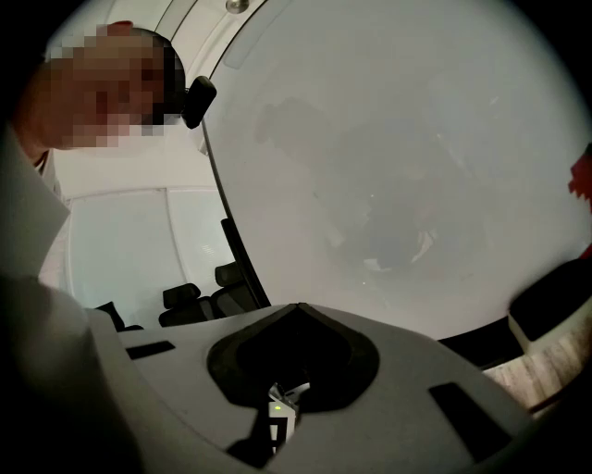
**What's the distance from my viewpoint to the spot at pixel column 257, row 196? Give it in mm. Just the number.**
228

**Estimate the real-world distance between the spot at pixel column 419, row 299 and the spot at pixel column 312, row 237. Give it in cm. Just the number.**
13.8

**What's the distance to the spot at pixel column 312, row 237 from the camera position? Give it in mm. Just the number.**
174

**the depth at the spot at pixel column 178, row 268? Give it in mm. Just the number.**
1142

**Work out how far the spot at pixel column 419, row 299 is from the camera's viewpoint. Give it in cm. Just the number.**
10.5

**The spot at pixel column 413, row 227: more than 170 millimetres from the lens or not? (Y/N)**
N.

